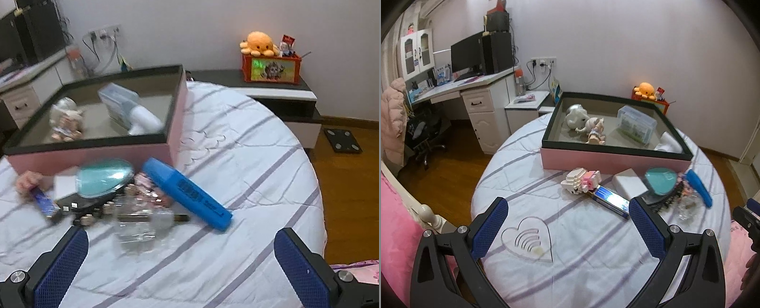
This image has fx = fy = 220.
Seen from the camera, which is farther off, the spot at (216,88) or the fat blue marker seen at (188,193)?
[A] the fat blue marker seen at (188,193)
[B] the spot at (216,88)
B
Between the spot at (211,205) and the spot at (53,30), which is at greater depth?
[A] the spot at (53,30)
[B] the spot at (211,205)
A
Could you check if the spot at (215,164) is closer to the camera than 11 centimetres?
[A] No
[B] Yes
A
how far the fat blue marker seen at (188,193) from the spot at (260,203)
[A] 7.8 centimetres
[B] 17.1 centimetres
A
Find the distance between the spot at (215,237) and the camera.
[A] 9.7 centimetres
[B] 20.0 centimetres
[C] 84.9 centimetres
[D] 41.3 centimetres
B
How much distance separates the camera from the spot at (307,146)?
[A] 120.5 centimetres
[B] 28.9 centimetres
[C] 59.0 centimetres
A
